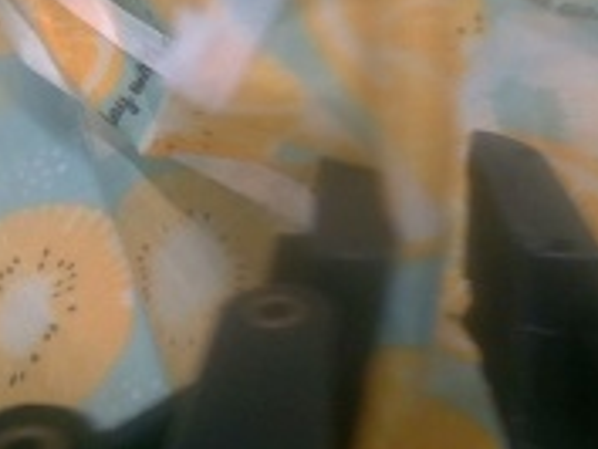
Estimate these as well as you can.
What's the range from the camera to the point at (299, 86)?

13.3 cm.

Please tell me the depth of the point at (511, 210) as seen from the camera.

8.0 cm.

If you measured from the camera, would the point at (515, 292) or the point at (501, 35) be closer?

The point at (515, 292).

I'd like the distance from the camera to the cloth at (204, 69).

14.4 cm.

